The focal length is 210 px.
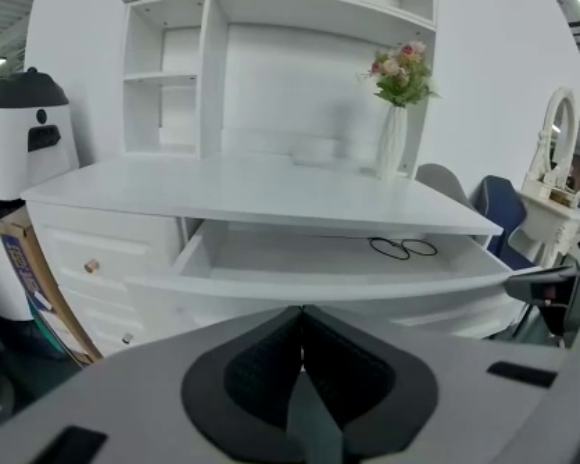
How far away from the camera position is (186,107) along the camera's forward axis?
708 millimetres

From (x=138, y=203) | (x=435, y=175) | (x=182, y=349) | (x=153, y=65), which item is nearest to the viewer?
(x=182, y=349)

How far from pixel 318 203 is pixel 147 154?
576mm

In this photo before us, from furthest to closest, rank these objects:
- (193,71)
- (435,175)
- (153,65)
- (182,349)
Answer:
1. (435,175)
2. (153,65)
3. (193,71)
4. (182,349)

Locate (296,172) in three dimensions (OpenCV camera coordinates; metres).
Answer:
(0.015, -0.150, 0.518)

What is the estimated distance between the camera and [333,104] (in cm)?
73.0

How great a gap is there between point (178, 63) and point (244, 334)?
97.1cm

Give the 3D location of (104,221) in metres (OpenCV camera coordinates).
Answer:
(-0.304, -0.009, 0.284)

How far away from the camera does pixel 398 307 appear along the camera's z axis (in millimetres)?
204

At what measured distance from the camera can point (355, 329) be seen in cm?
8.2

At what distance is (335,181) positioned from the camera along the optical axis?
0.483 meters

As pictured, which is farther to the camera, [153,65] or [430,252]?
[153,65]

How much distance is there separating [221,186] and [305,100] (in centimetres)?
58.4

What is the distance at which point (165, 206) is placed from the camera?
27.5cm

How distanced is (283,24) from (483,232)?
895 millimetres

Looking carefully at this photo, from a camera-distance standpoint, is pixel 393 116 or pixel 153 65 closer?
pixel 393 116

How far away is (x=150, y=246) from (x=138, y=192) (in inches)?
3.73

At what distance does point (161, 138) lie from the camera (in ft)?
2.452

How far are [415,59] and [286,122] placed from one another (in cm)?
51.6

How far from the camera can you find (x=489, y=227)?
323mm

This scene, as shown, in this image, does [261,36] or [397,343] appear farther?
[261,36]

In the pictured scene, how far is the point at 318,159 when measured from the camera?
2.266 feet

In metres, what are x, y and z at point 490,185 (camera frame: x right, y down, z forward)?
(1.118, -0.230, 0.875)
